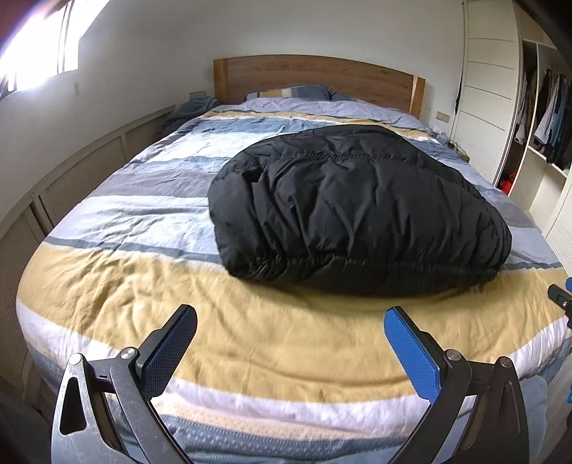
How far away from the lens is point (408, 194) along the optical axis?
0.246 metres

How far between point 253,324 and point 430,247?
0.798 ft

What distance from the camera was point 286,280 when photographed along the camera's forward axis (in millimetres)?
271

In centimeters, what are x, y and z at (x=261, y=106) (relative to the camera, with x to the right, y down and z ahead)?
(-21.0, -99.5, 136.3)

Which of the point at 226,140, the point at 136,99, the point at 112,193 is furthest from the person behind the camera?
the point at 136,99

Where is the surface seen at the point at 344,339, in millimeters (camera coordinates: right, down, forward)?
(67, 119, 248)

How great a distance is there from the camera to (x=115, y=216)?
399 mm

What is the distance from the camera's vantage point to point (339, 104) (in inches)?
54.15

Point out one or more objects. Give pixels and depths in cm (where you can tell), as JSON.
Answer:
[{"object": "black puffy jacket", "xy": [354, 211], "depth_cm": 23.7}, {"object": "low panelled wall ledge", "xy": [72, 178]}, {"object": "wooden headboard", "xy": [315, 77], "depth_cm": 146.1}]

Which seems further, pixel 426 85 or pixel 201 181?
pixel 426 85

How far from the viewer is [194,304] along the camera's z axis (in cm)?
27.3

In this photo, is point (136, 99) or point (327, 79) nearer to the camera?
point (136, 99)

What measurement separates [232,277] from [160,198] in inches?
12.39

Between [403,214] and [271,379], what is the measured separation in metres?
0.244

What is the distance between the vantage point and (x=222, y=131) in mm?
930

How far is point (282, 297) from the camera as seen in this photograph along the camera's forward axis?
291 millimetres

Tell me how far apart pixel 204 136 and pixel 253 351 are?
94.5 cm

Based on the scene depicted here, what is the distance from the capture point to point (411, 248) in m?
0.237
